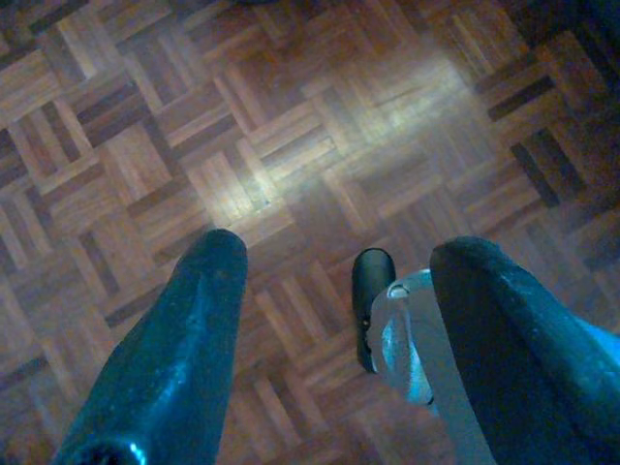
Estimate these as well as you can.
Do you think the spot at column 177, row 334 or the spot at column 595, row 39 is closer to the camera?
The spot at column 177, row 334.
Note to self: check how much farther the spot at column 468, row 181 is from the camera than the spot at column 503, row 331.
23.4 in.
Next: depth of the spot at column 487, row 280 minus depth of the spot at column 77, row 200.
-25.3 in.
